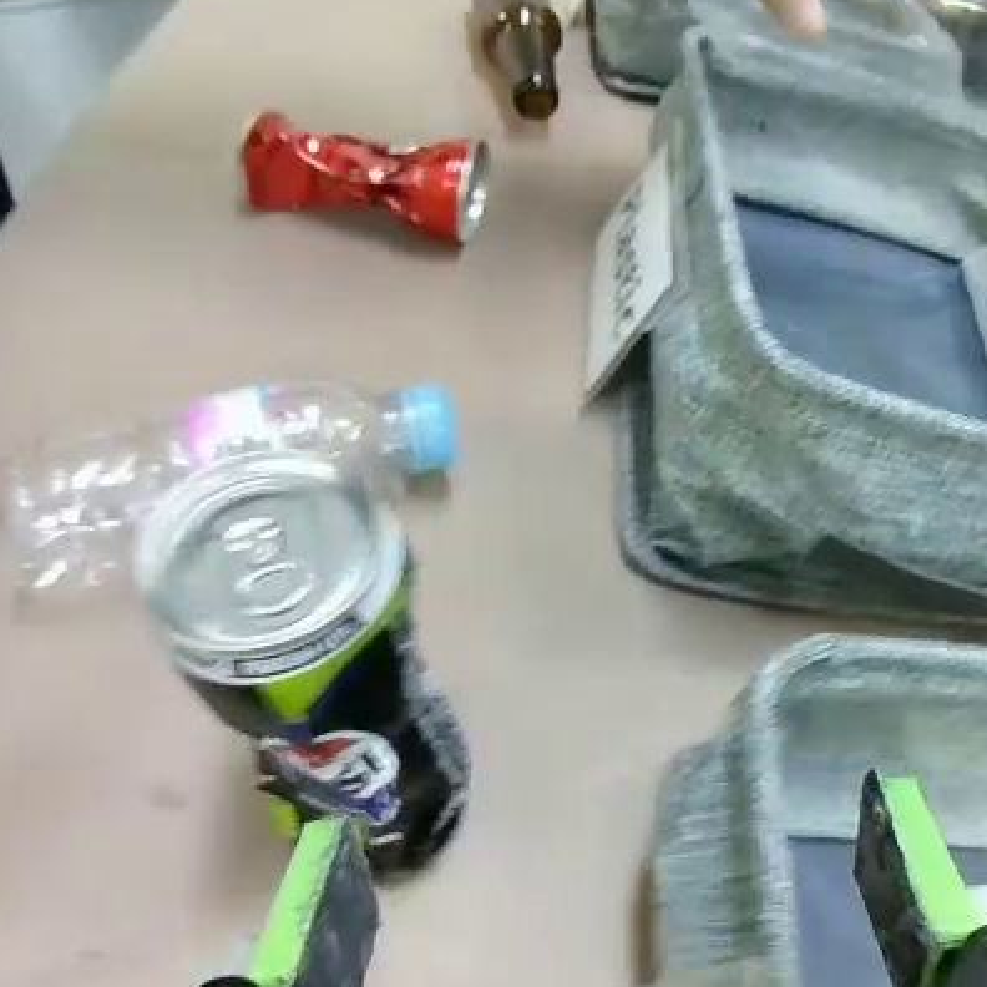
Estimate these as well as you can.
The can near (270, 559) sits 17 cm from the camera.
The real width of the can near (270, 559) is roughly 5 cm.
